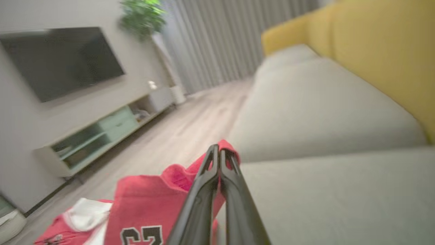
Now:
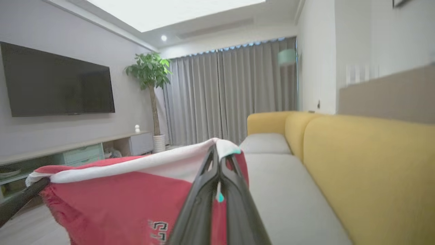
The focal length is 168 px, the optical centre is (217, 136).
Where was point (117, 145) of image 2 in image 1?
[140, 105]
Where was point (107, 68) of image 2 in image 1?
[98, 29]
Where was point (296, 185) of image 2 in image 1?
[331, 79]
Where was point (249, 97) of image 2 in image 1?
[258, 11]
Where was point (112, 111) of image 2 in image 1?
[122, 73]
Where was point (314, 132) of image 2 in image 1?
[346, 15]
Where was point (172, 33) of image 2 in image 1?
out of view
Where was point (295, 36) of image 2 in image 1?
out of view
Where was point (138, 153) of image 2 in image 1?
[161, 109]
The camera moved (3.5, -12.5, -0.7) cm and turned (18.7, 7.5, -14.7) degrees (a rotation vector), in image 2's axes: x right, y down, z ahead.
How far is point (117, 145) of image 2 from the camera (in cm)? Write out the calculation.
In image 1: (140, 105)
Lens distortion: small
Corrected for the turn = (140, 105) rotated by (-18.7, -7.5, 14.7) degrees = (118, 137)
Parallax in y = 137 − 145 = -8 px, too small to triangulate
Estimated depth ≈ 270.2 cm
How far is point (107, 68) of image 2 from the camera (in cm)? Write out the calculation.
In image 1: (98, 29)
Lens distortion: too large to triangulate
Estimated depth ≈ 258.9 cm
